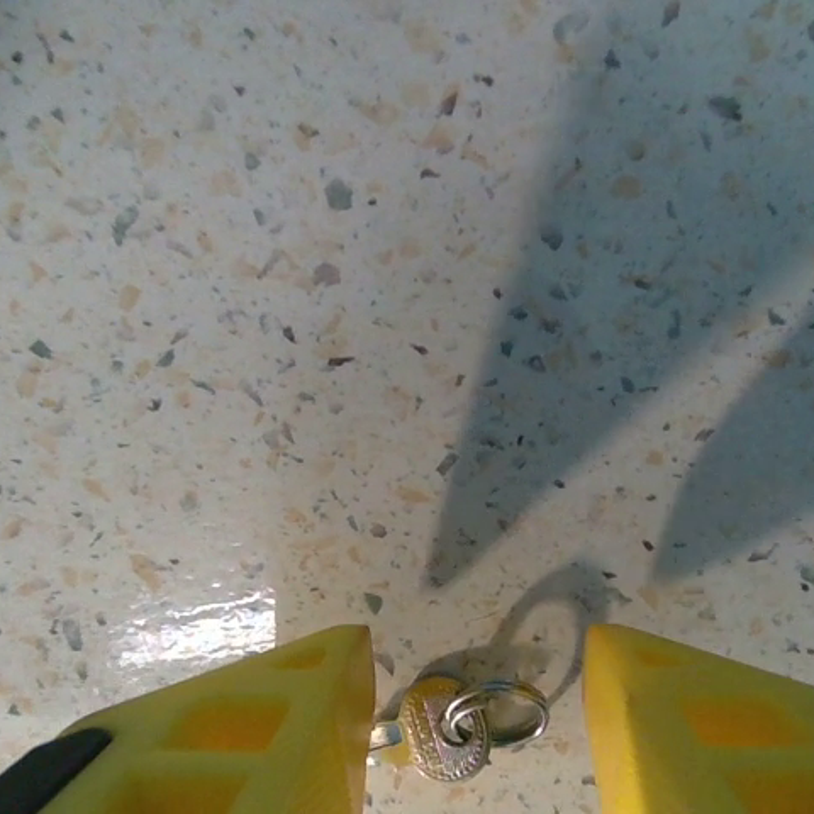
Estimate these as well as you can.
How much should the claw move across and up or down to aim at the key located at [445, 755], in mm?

Left: 5 millimeters / down: 20 millimeters.

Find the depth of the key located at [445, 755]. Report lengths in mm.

Approximately 102 millimeters.

